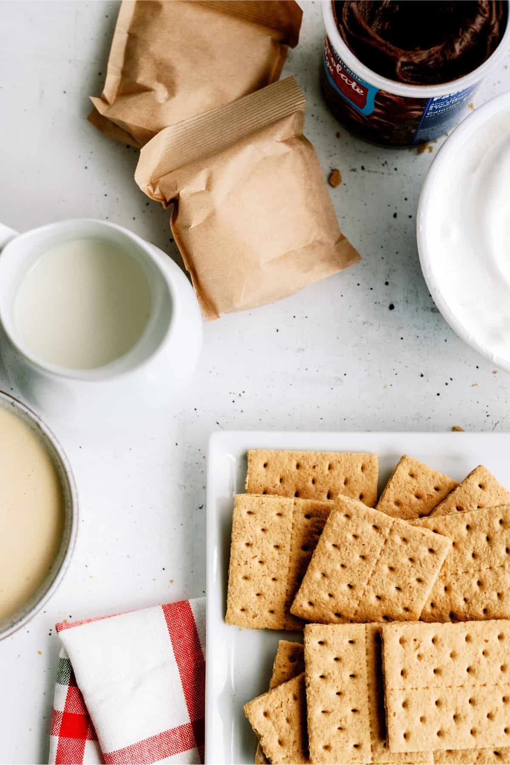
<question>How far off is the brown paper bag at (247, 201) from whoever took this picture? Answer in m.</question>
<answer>Approximately 0.510 meters.</answer>
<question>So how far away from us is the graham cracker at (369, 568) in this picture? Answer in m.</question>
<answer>Approximately 0.492 meters.</answer>
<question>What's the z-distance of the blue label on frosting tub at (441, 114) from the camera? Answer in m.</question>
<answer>Approximately 0.488 meters.</answer>
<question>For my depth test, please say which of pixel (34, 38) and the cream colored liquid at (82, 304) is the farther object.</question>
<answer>Pixel (34, 38).</answer>
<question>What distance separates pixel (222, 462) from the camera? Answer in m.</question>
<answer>Approximately 0.517 meters.</answer>
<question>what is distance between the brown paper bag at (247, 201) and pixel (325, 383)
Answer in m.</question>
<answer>Approximately 0.104 meters.</answer>
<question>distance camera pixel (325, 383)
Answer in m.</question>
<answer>Approximately 0.539 meters.</answer>
